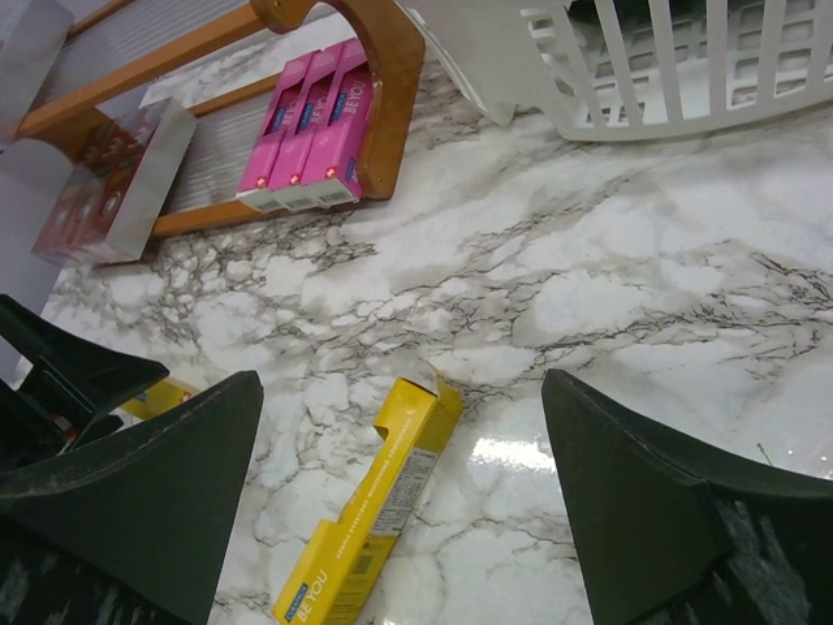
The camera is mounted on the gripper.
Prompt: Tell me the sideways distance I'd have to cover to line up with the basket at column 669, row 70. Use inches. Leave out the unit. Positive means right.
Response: +5.3

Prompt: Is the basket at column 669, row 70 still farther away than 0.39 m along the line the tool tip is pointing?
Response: no

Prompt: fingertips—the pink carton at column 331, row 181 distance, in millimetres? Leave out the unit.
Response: 273

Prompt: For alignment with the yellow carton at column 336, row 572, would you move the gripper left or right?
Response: left

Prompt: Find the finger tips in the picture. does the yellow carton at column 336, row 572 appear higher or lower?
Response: lower

